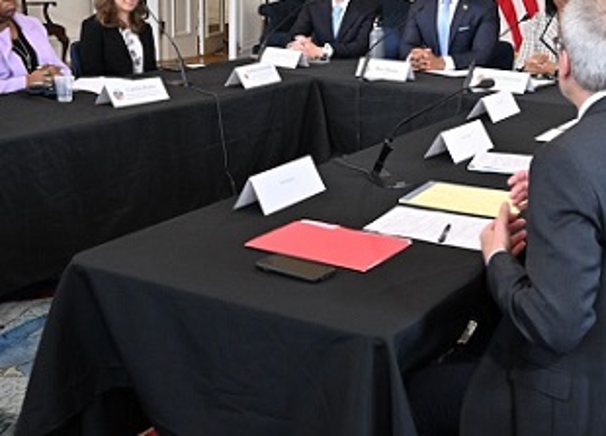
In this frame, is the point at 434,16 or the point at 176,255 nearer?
the point at 176,255

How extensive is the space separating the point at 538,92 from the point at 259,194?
2180 millimetres

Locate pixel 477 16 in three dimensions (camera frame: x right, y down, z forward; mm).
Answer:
(866, -997, 4873)

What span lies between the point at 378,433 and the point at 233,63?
11.0 ft

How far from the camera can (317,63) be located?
15.8 ft

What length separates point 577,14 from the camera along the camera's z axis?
160 cm

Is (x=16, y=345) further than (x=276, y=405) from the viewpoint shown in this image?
Yes

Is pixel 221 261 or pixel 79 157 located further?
pixel 79 157

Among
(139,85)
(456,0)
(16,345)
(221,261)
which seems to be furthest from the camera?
(456,0)

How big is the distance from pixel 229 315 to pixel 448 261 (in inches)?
18.2

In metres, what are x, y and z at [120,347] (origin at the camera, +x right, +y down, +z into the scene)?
(-0.33, 0.23, 1.81)

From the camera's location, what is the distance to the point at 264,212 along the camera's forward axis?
2154 mm

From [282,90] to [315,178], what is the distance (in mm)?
1952

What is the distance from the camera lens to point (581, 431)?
156 centimetres

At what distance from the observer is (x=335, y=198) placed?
2302 millimetres

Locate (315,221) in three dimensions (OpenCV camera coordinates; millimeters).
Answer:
(27, 8, 2114)

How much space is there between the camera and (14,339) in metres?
3.17

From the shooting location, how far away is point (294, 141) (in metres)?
4.37

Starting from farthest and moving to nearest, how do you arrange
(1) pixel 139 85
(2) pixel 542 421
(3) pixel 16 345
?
(1) pixel 139 85 → (3) pixel 16 345 → (2) pixel 542 421

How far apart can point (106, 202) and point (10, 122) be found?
44 cm

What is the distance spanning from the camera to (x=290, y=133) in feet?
14.2

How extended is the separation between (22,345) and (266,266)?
62.1 inches

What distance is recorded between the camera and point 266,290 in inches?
67.6
